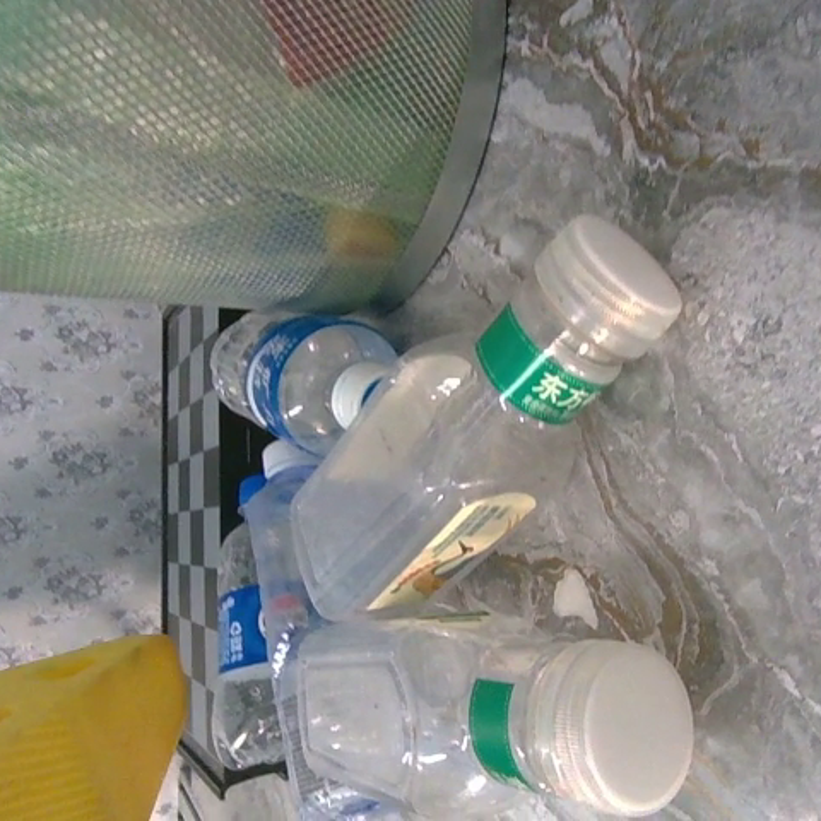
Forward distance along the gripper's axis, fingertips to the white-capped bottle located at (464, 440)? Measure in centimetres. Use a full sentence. The fingertips would draw level with the white-capped bottle located at (464, 440) after a forward move of 10.7 centimetres.
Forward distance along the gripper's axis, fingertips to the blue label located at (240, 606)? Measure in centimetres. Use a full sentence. The fingertips would draw level with the blue label located at (240, 606) after a forward move of 20.8 centimetres.
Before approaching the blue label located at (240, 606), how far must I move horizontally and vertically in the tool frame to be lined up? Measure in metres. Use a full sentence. To line the gripper up with the blue label located at (240, 606) in its own frame, it should move 0.143 metres to the left and 0.174 metres down.
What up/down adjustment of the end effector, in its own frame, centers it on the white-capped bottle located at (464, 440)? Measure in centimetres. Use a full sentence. In the gripper frame, the vertical correction needed to align with the white-capped bottle located at (464, 440) is 2.1 centimetres down.
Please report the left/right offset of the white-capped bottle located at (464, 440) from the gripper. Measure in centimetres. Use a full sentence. The left/right gap between the gripper fingers and the white-capped bottle located at (464, 440) measures 1.3 centimetres to the left.
